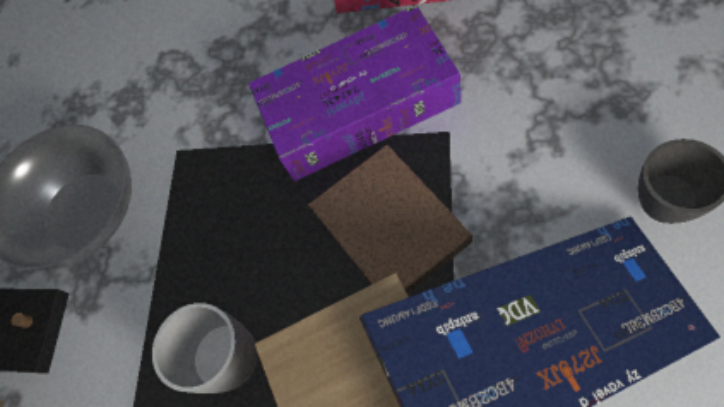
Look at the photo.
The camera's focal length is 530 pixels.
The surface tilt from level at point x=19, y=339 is 0°.
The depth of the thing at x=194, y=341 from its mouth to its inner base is 4.4 centimeters.
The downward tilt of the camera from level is 63°.
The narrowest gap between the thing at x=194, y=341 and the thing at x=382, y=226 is 8.4 centimeters.
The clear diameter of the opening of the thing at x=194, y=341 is 4.9 centimeters.
